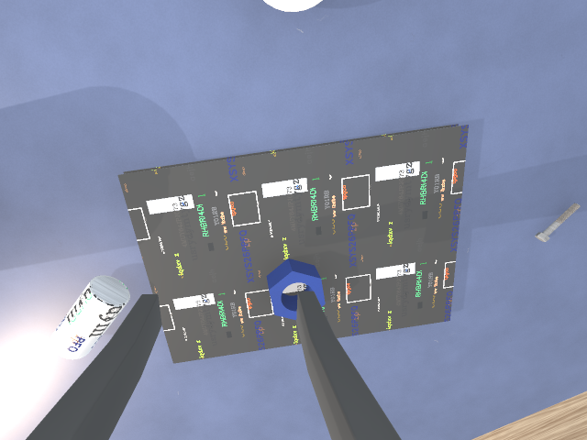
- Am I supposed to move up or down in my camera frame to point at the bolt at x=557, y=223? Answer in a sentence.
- Nudge it up.
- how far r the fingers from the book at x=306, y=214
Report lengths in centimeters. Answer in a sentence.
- The fingertips are 7.7 cm from the book at x=306, y=214.
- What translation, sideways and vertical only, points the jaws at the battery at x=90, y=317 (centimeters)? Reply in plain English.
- Needs 8.6 cm to the left and 3.0 cm down to point at the battery at x=90, y=317.
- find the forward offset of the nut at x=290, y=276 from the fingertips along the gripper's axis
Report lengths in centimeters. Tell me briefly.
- The nut at x=290, y=276: 3.9 cm.
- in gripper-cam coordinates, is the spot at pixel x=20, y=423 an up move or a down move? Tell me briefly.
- Needs to go down.
